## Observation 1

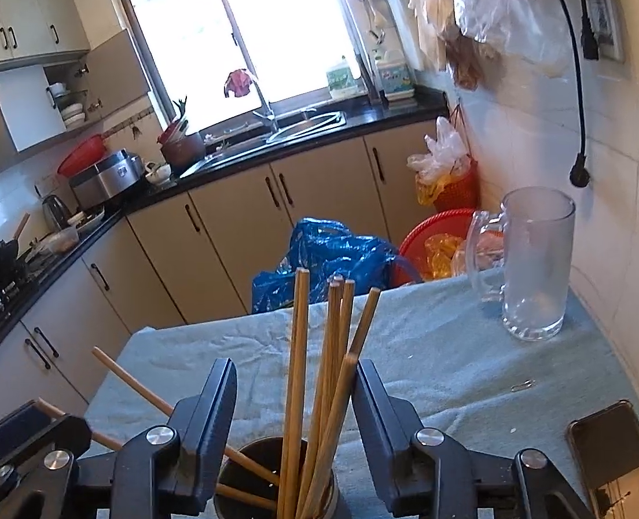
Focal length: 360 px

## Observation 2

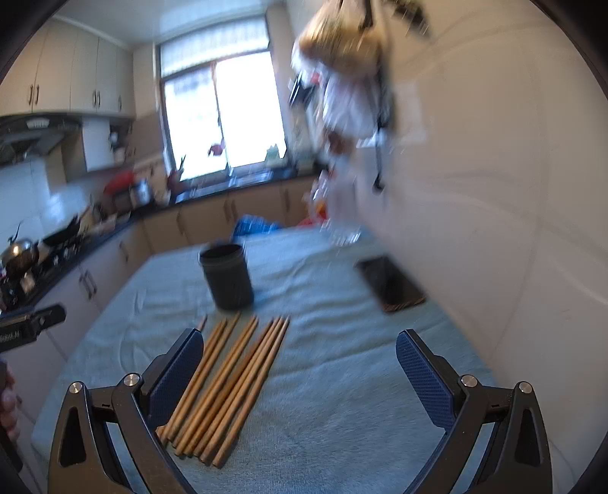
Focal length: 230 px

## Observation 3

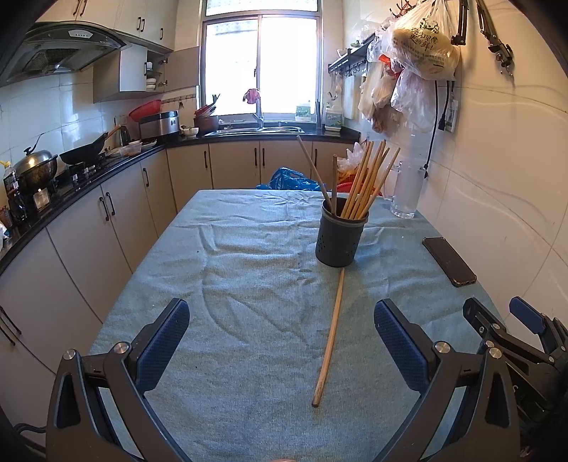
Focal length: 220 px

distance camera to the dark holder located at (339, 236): 0.343 meters
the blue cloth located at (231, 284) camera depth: 0.335 meters
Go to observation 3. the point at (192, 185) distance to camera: 1.561 meters
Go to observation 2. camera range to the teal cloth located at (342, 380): 0.243 meters
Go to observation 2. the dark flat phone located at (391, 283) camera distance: 0.383 meters
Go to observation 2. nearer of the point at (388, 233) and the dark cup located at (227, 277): The dark cup located at (227, 277)
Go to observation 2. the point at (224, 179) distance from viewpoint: 1.915 meters
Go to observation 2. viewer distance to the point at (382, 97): 0.527 meters
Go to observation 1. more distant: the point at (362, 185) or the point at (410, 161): The point at (362, 185)
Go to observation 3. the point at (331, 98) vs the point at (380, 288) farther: The point at (331, 98)
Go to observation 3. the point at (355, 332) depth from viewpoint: 0.264 meters
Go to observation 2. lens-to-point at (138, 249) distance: 1.384 meters
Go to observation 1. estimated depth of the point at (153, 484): 0.057 meters
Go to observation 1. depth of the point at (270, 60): 1.653 meters
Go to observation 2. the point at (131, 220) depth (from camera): 1.327 meters
